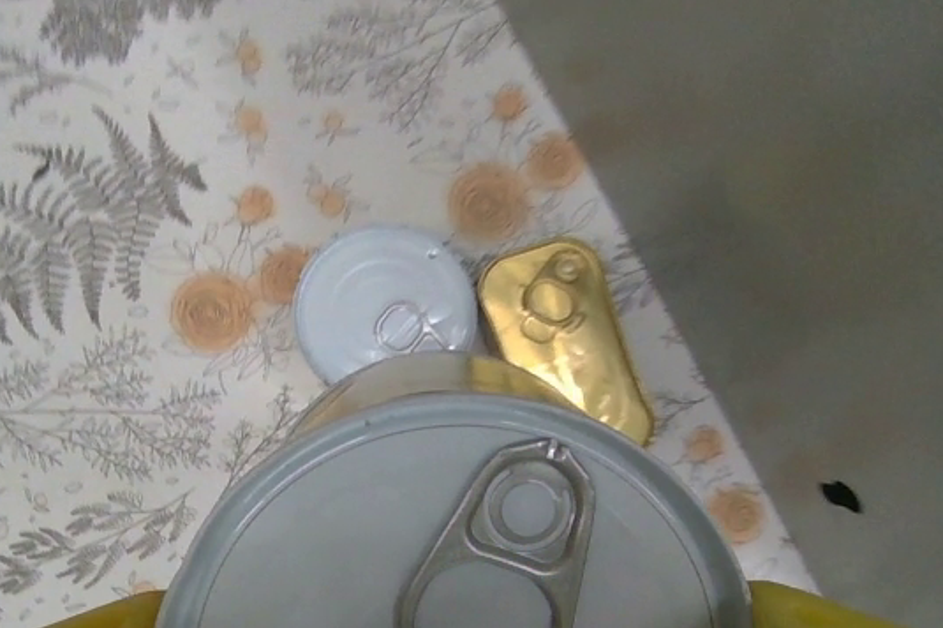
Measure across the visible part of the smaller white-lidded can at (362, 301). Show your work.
True size ≈ 7.2 cm
Edges: (294, 318), (466, 277)
Size in the image = √((466 − 294)² + (318 − 277)²) = 177 px
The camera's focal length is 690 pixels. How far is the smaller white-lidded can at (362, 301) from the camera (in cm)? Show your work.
Depth = focal length × true size / size in the image = 690 × 7.2 / 177 = 28.1 cm
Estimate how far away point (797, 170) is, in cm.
20.6
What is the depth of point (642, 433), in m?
0.29
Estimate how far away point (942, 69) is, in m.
0.15
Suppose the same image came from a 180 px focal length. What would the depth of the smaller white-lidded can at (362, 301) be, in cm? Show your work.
Depth = focal length × true size / size in the image = 180 × 7.2 / 177 = 7.3 cm
